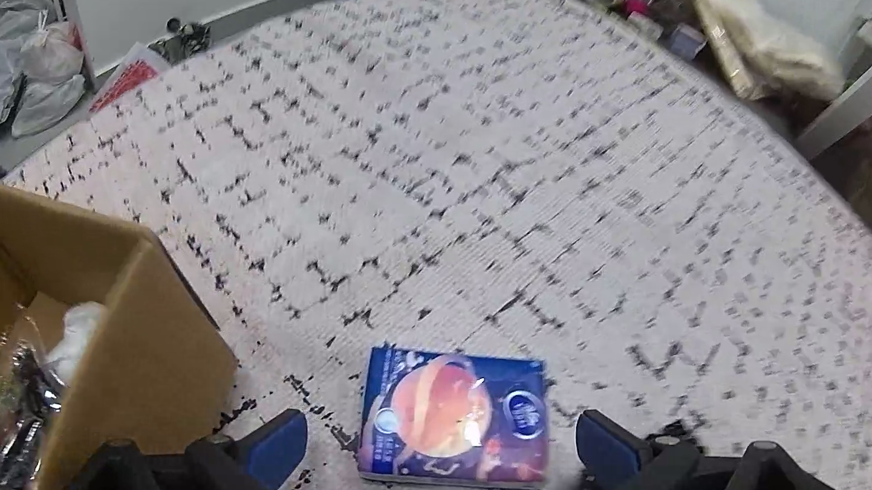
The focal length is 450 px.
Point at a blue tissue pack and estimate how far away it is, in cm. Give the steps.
Pixel: (453, 418)
Edges: (363, 411), (547, 429)
Apparent size = √((547 - 363)² + (429 - 411)²) = 185 px
Actual size ≈ 6.9 cm
Depth = focal length · actual size / apparent size = 450 · 6.9 / 185 = 16.8 cm
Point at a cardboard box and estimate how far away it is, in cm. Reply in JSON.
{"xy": [153, 377], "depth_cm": 10.5}
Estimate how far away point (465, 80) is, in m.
0.300
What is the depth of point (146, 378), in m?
0.102
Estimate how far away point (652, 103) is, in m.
0.343
